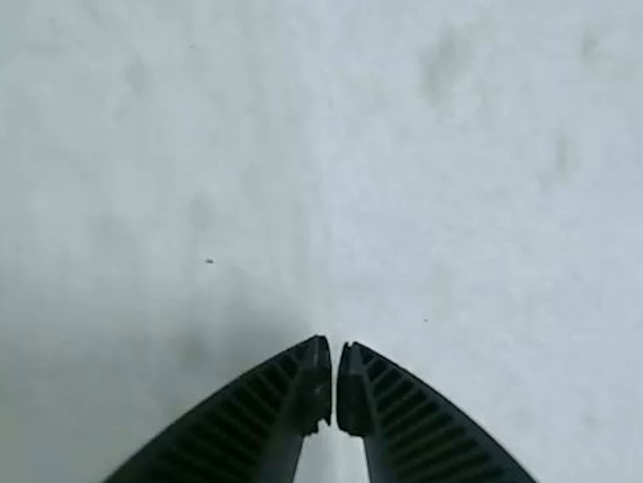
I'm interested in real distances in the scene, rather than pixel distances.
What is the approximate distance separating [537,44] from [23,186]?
0.425ft

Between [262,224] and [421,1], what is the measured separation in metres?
0.07

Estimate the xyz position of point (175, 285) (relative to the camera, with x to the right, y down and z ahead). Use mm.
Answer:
(-32, 10, 134)

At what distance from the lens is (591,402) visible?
153mm

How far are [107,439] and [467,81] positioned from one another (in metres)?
0.12

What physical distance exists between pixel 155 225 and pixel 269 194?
2.6 cm

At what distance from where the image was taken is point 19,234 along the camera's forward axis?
12.8cm

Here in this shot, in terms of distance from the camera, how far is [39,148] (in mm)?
130

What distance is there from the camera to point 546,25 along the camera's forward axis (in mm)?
160

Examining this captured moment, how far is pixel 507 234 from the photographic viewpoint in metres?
0.15

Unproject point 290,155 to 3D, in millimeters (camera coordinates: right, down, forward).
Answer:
(-7, -20, 142)

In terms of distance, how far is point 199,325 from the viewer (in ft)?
0.44

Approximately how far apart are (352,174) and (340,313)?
3.3 centimetres

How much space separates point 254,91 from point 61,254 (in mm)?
55

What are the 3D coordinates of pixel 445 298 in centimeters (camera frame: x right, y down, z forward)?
(3.1, 1.4, 14.7)

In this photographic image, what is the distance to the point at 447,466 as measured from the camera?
3.54 inches

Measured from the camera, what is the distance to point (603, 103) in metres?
0.16

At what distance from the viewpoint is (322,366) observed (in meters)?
0.12
